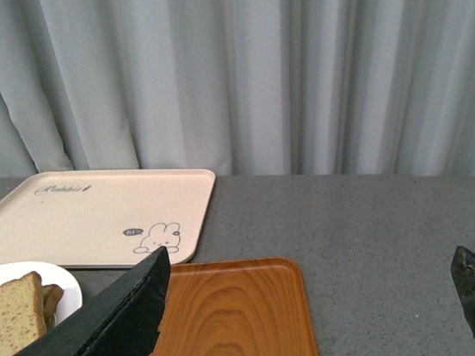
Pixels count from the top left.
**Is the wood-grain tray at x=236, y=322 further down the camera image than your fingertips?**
Yes.

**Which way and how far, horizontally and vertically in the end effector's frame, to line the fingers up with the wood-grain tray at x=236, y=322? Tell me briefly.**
You'd move 5.6 cm to the left and 28.3 cm down.

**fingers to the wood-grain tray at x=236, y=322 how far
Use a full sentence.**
Distance from the claw tips to the wood-grain tray at x=236, y=322 is estimated at 34.6 cm.

